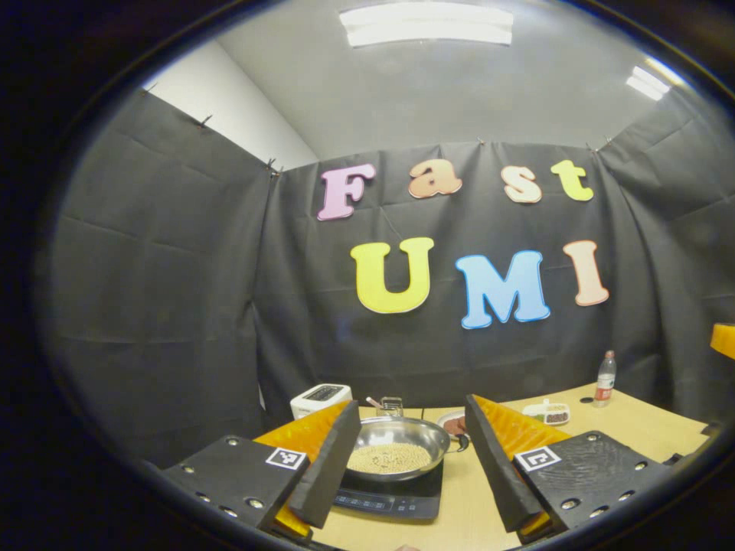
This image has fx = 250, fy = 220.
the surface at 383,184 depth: 44.4 inches
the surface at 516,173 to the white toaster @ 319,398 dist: 53.2 inches
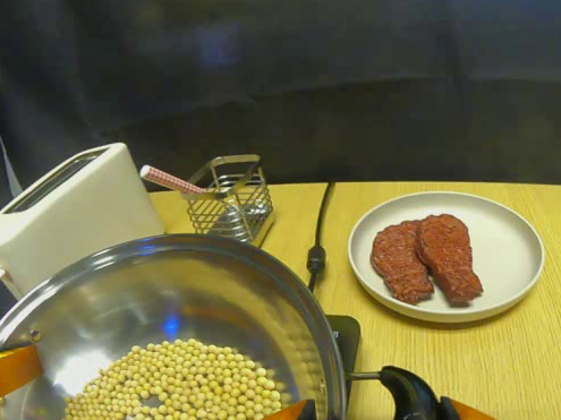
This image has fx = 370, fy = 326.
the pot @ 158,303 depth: 10.2 inches
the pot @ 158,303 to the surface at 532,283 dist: 12.4 inches
